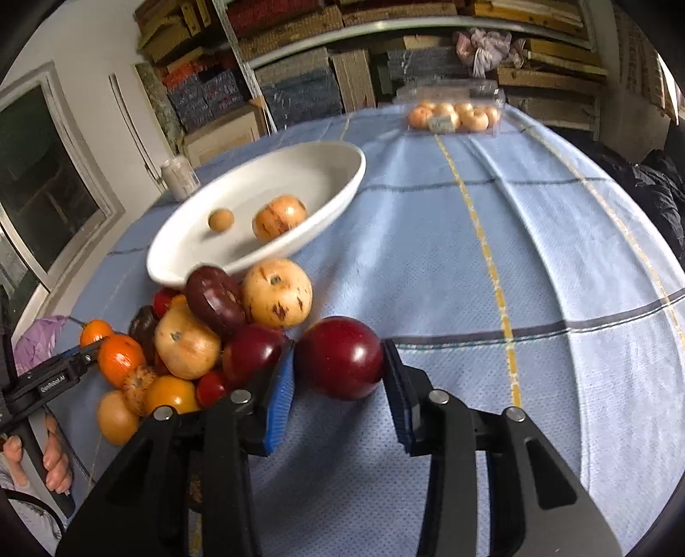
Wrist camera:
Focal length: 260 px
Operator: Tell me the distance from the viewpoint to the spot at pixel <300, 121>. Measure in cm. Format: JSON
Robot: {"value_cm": 121.7}
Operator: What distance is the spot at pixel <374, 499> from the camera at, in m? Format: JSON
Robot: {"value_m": 0.087}
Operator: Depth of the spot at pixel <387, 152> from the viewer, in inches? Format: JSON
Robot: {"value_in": 12.3}
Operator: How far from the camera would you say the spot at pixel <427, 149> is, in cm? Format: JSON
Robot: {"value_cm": 29.9}
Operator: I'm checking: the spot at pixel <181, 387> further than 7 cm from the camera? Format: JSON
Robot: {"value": true}
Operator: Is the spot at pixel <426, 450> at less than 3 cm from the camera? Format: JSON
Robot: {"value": false}
